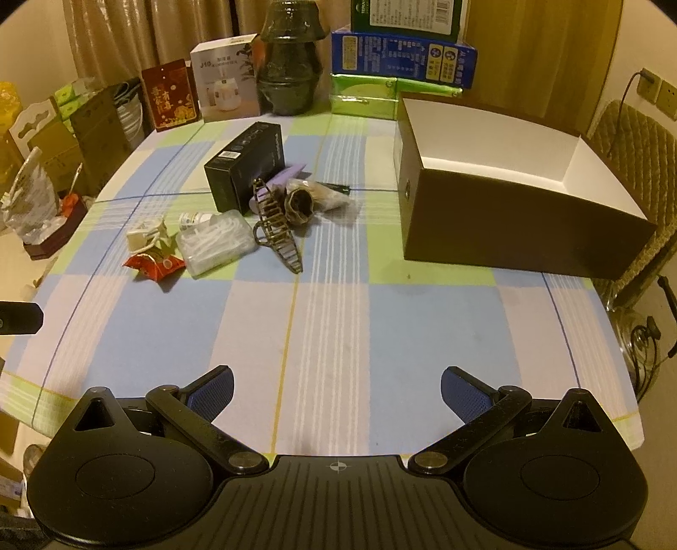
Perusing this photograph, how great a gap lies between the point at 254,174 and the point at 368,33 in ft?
1.22

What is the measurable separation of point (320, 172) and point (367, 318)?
265 millimetres

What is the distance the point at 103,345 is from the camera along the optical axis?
0.914ft

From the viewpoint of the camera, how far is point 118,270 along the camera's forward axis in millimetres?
346

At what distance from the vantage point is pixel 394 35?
0.44 metres

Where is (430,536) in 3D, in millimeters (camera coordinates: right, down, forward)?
(15, 38, 37)

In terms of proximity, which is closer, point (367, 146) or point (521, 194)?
point (521, 194)

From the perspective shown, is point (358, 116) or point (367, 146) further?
point (358, 116)

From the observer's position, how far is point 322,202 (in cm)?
38.6

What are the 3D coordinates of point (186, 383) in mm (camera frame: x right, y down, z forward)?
(-137, 82, 260)

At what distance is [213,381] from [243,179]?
329 mm

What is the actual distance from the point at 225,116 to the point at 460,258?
0.58m

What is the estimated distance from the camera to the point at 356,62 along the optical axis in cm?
49.8

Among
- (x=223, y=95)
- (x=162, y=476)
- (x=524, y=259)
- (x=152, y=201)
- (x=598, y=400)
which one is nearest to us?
(x=162, y=476)

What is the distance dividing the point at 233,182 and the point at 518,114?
451 millimetres

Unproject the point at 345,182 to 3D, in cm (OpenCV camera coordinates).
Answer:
(1.2, -16.3, 44.5)

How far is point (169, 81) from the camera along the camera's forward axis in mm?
499

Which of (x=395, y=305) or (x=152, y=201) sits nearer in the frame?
(x=395, y=305)

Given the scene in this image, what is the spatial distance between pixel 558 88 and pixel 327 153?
0.76m

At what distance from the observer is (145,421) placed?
0.07 meters

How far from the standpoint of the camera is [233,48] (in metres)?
0.47

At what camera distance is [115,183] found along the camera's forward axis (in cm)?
47.7

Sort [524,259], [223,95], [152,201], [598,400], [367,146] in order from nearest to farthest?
1. [598,400]
2. [524,259]
3. [152,201]
4. [367,146]
5. [223,95]
